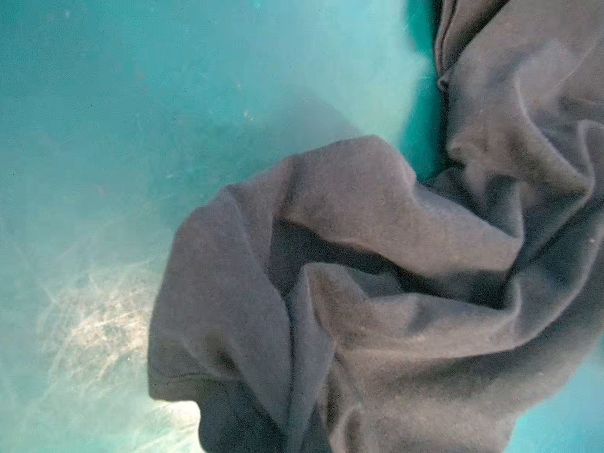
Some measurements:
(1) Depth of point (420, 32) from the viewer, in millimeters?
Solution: That's 163 millimeters.
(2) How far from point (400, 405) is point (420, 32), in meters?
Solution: The distance is about 0.19 meters.
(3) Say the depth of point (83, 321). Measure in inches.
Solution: 4 inches, roughly.
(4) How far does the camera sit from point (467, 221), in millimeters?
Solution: Estimated at 121 millimeters.
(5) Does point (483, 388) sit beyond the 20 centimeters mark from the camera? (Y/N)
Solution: N
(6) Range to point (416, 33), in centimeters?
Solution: Looks like 16 centimeters.
